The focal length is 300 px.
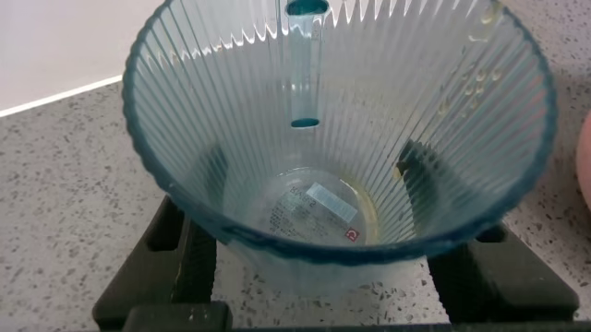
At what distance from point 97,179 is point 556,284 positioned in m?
0.22

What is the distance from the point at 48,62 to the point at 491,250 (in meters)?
0.27

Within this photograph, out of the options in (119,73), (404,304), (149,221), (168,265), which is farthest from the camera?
(119,73)

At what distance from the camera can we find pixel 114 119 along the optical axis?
0.682 ft

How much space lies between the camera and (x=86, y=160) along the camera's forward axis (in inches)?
7.56

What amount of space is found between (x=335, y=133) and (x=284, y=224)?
0.05 meters

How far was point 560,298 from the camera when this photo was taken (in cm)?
6.4

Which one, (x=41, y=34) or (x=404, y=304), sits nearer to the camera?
(x=404, y=304)

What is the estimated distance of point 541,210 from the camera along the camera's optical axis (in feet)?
0.53

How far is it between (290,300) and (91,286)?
10.4cm

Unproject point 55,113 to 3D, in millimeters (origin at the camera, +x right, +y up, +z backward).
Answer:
(-168, 37, -213)

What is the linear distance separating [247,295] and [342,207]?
0.07m

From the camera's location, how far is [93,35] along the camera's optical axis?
0.20 metres

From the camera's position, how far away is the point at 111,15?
0.19 metres

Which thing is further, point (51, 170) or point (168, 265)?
point (51, 170)

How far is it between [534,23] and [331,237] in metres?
0.24

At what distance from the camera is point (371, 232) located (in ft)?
0.48

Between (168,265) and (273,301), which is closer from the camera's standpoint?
(168,265)

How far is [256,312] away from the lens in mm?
148

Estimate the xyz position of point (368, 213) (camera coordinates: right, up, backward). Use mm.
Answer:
(40, -25, -151)

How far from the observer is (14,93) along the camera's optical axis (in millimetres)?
208

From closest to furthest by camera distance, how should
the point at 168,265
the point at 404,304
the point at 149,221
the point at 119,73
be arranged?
the point at 168,265, the point at 404,304, the point at 149,221, the point at 119,73

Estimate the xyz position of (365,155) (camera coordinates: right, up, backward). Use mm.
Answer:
(37, 5, -147)
